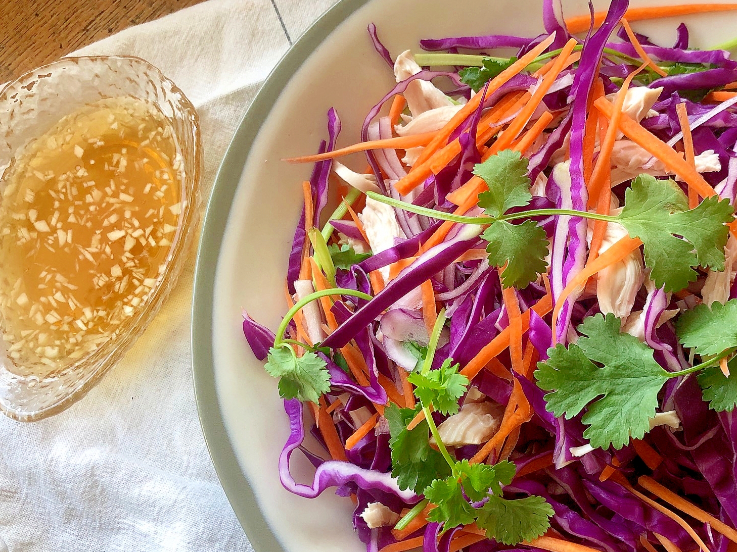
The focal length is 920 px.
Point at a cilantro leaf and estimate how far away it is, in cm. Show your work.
Position in the image: (604, 384)
Endpoints: (573, 343), (644, 433)
Size in the image = sqrt((644 - 573)**2 + (433 - 343)**2) = 115 px
True size ~ 3.3 cm
Distance from the camera = focal length * true size / size in the image = 920 * 3.3 / 115 = 26.4 cm
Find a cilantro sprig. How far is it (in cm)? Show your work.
Position in the image: (640, 219)
Endpoints: (368, 194), (726, 237)
Size in the image = sqrt((726 - 368)**2 + (237 - 194)**2) = 361 px
True size ~ 10.3 cm
Distance from the camera = focal length * true size / size in the image = 920 * 10.3 / 361 = 26.2 cm
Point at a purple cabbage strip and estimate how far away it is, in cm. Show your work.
Position in the image: (318, 198)
Endpoints: (289, 292), (337, 112)
Size in the image = sqrt((337 - 289)**2 + (292 - 112)**2) = 186 px
True size ~ 6.5 cm
Distance from the camera = focal length * true size / size in the image = 920 * 6.5 / 186 = 32.2 cm
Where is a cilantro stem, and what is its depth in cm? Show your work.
Position in the image: (484, 216)
Endpoints: (368, 194), (617, 218)
Size in the image = sqrt((617 - 368)**2 + (218 - 194)**2) = 250 px
True size ~ 7.3 cm
Distance from the camera = focal length * true size / size in the image = 920 * 7.3 / 250 = 26.9 cm
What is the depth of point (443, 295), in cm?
29.0
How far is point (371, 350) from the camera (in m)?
0.300
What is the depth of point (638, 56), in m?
0.314
